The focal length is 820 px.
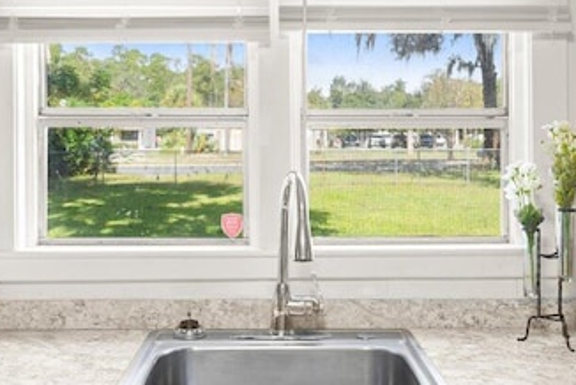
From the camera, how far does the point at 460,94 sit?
2.54 meters

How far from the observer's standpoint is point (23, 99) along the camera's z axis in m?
2.44

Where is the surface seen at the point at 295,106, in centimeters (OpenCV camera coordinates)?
(2, -26, 242)

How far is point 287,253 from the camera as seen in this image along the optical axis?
2274 mm

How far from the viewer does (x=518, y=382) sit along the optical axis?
1885 mm

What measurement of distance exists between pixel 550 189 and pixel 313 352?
2.79 feet

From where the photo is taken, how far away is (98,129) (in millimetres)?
2533

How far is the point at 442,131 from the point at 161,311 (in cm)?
101

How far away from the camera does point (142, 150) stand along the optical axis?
2.55 metres

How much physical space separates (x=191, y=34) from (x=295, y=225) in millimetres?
625

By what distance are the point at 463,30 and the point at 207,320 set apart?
1123mm

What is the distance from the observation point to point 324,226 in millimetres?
2556

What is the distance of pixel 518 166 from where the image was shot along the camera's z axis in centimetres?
226

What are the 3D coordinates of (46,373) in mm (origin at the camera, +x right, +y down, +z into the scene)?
(-569, 426, 1961)

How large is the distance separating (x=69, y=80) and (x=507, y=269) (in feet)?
4.72

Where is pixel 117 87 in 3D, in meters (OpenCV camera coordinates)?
(-0.53, -0.33, 2.52)

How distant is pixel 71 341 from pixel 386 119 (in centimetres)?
113

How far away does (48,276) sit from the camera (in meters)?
2.39
